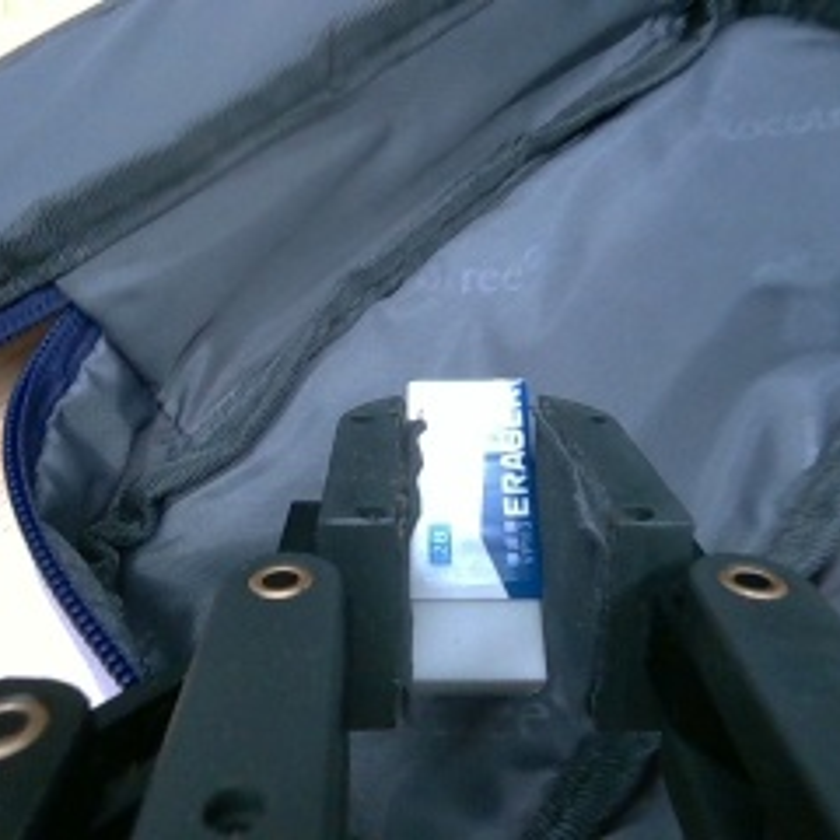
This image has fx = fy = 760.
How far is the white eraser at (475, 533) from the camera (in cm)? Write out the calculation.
True span: about 4.2 cm
Edge pixels: (474, 383), (478, 691)
Span in pixels = sqrt((478 - 474)^2 + (691 - 383)^2) = 308 px
Distance from the camera = focal length * true span / span in pixels = 760 * 4.2 / 308 = 10.4 cm
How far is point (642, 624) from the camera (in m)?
0.076
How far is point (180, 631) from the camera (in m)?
0.126
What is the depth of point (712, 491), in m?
0.126
